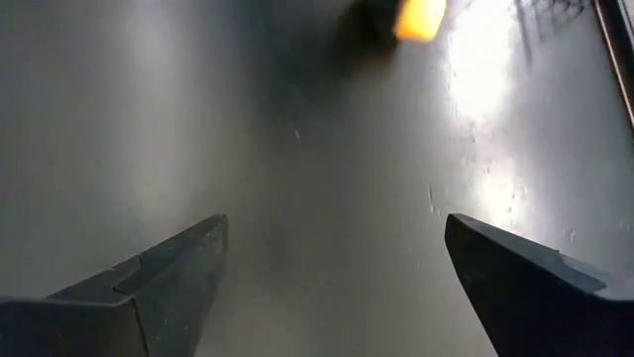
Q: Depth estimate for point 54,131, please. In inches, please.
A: Around 7.1 in
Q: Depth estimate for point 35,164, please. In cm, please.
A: Around 17.5 cm
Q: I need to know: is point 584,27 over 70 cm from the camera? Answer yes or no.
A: No
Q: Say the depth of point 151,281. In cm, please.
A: Around 6.3 cm
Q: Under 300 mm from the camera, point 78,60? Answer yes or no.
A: Yes
